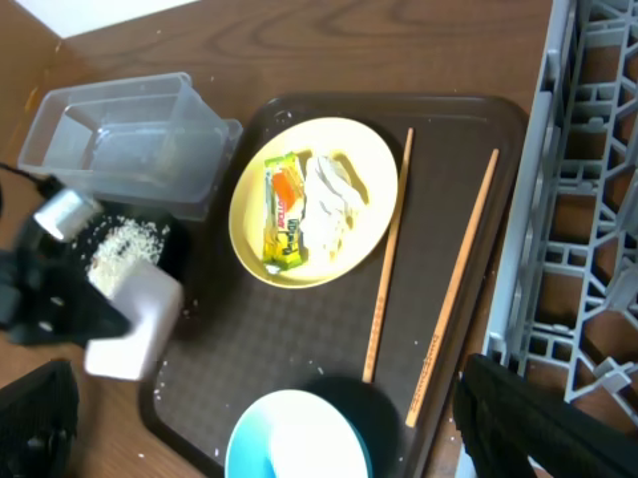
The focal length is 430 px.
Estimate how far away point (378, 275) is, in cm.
38.2
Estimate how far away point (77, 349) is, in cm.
57.0
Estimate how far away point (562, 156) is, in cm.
32.2
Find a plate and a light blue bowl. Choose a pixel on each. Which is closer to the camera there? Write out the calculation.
Plate: pixel (340, 138), depth ≈ 44.5 cm
Light blue bowl: pixel (294, 437), depth ≈ 36.6 cm
Comparison: 36.6 < 44.5
Closer to the camera: light blue bowl
